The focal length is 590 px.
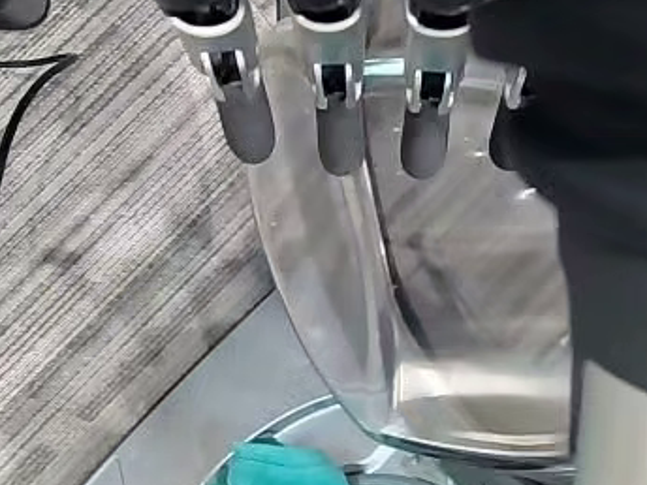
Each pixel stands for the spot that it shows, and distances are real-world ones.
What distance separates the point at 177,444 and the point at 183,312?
5.64 inches

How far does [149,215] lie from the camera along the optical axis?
2.117 feet

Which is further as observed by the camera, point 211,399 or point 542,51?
point 211,399

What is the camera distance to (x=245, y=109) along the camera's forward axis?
166 millimetres

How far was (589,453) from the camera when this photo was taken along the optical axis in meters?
0.078

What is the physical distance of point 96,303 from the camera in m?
0.654

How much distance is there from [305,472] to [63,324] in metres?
0.321

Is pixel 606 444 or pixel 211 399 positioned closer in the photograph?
pixel 606 444

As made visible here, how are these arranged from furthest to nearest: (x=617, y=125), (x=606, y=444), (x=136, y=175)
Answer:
(x=136, y=175) > (x=606, y=444) > (x=617, y=125)

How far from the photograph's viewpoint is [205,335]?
2.320 ft

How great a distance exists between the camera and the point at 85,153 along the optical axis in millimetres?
608

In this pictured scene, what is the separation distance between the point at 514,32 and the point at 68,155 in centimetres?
60.5

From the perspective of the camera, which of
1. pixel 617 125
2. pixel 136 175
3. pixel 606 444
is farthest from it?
pixel 136 175

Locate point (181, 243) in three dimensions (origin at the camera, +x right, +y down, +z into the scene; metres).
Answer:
(-0.149, 0.003, 0.665)

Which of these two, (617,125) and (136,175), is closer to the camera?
(617,125)

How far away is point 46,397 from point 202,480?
0.207m

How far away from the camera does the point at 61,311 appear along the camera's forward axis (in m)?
0.646

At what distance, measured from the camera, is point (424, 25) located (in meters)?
0.145

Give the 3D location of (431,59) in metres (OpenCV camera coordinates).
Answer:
(0.028, -0.046, 0.151)

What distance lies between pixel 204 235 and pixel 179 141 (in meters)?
0.102

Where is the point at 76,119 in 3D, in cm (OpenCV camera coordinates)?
(-22.2, -11.0, 59.6)

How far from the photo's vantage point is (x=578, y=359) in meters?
0.072
